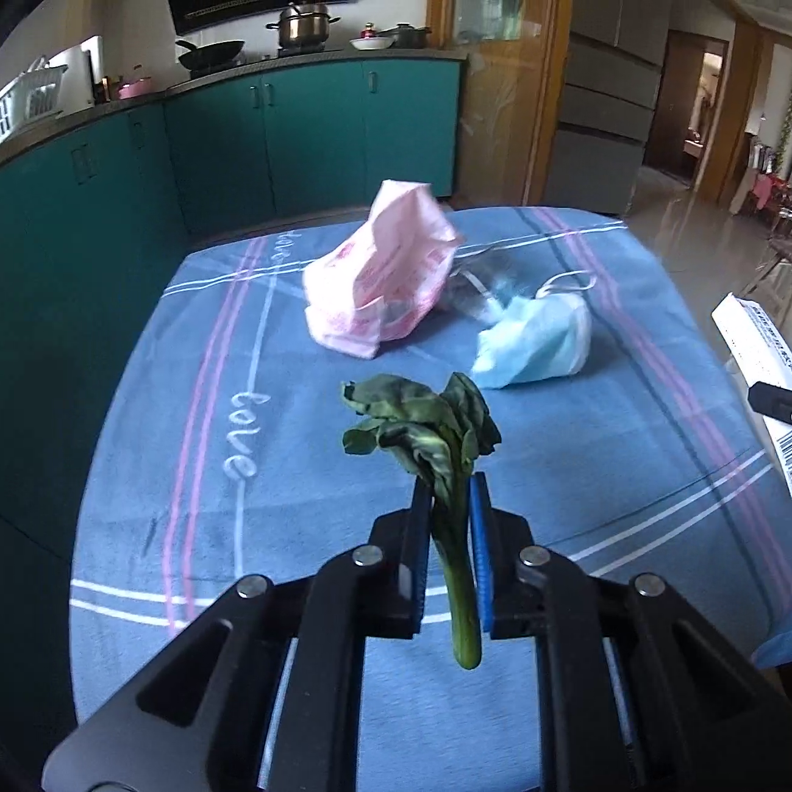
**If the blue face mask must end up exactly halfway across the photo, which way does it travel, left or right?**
Left

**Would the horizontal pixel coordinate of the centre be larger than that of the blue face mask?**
No

